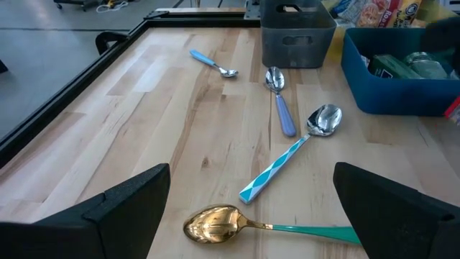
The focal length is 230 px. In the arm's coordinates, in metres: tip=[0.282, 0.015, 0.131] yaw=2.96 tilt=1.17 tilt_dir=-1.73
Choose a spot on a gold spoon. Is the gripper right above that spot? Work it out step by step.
Gold spoon: pixel (216, 223)
Going straight down, the gripper lands: below the picture
Gap right in the picture ≈ -0.033 m
Gap up in the picture ≈ 0.041 m
Picture right, in the arm's axes = (cos(yaw), sin(yaw)) = (cos(2.96), sin(2.96)) = (-0.984, 0.181)
Picture up, in the arm's axes = (-sin(yaw), cos(yaw)) = (-0.181, -0.984)
Move = gap right × picture right + gap up × picture up = -0.033 × (-0.984, 0.181) + 0.041 × (-0.181, -0.984) = (0.025, -0.046) m
New position = tip + move = (0.282, 0.015) + (0.025, -0.046) = (0.307, -0.031) m
Distance to move = √(0.025² + (-0.046)²) = 0.052 m
Lined up (within 0.02 m)? 0.052 ≥ 0.02, so no
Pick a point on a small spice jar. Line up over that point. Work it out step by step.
Small spice jar: pixel (419, 60)
Going straight down, the gripper lands: below the picture
Gap right in the picture ≈ 0.286 m
Gap up in the picture ≈ 0.282 m
Picture right, in the arm's axes = (cos(yaw), sin(yaw)) = (cos(2.96), sin(2.96)) = (-0.984, 0.181)
Picture up, in the arm's axes = (-sin(yaw), cos(yaw)) = (-0.181, -0.984)
Move = gap right × picture right + gap up × picture up = 0.286 × (-0.984, 0.181) + 0.282 × (-0.181, -0.984) = (-0.332, -0.226) m
New position = tip + move = (0.282, 0.015) + (-0.332, -0.226) = (-0.050, -0.211) m
Distance to move = √((-0.332)² + (-0.226)²) = 0.402 m
Lined up to begin with (within 0.02 m)? 0.402 ≥ 0.02, so no
